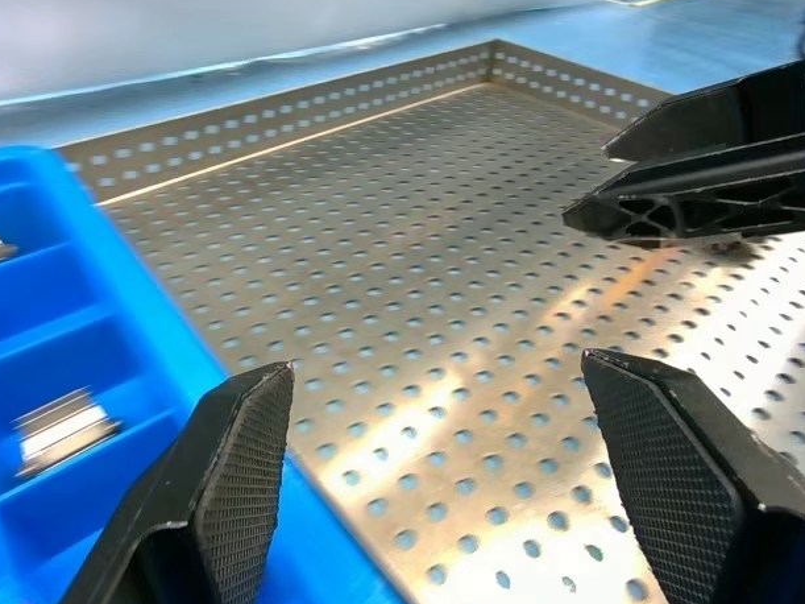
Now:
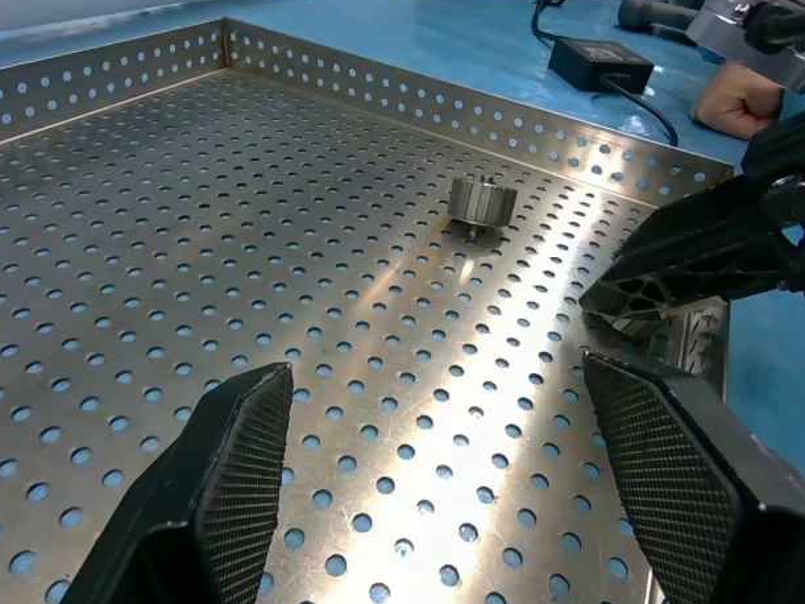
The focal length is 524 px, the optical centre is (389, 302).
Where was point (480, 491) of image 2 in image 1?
hidden
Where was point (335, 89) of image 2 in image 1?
[588, 105]
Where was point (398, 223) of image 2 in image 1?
hidden
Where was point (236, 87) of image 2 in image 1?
[496, 99]
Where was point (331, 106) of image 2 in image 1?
[581, 120]
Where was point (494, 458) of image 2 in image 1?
hidden
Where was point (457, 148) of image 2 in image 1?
hidden
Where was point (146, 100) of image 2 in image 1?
[425, 106]
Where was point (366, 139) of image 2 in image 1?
hidden
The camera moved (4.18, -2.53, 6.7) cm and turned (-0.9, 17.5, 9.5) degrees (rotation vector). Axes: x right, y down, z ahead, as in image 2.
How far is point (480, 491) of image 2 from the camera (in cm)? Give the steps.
In image 1: hidden, so can't triangulate
Estimated depth ≈ 18.0 cm
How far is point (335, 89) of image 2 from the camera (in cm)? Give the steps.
In image 1: (588, 105)
Lens distortion: small
Without the rotation = (588, 105) rotated by (0.9, -17.5, -9.5) degrees = (387, 91)
Parallax in x = 387 - 335 = 52 px
Pixels from centre = 387 - 389 = -2 px
Depth = (focal length * move right - pixels from centre * move ahead) / parallax = (524 * 4.18 - (-2) * 6.7) / 52 = (2190.32 - (-13.4)) / 52 = 2203.72 / 52 = 42.4 cm
